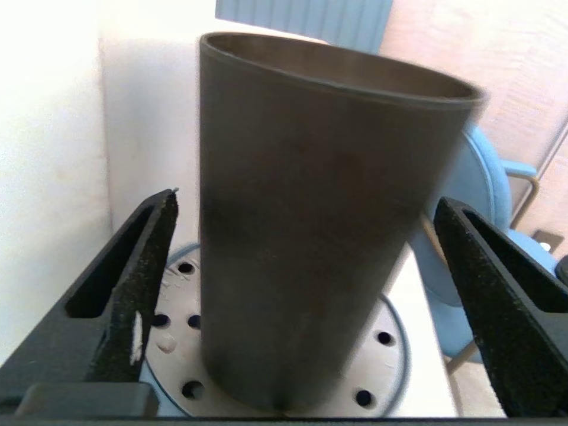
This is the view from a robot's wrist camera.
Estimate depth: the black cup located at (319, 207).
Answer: 4.0 inches
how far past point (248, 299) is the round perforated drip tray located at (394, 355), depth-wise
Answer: 2.1 inches
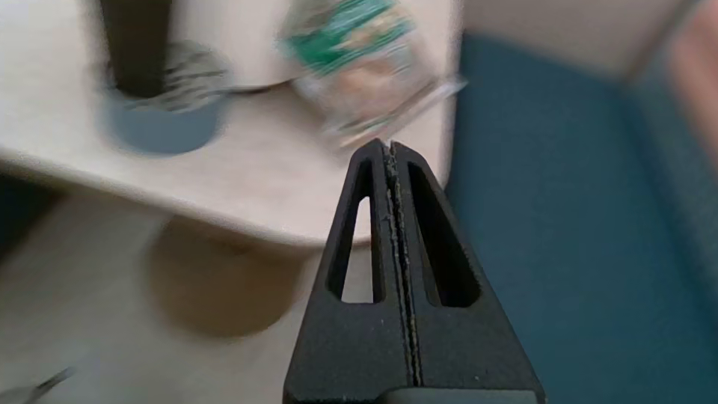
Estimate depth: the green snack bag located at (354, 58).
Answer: 19.1 inches
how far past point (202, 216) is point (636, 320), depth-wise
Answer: 15.2 inches
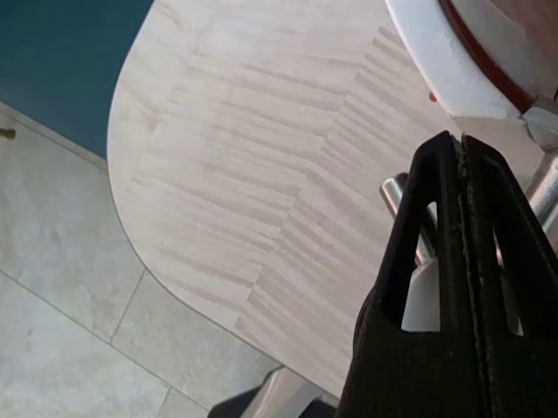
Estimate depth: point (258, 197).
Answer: 16.9 inches
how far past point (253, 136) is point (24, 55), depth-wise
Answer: 20.6 inches
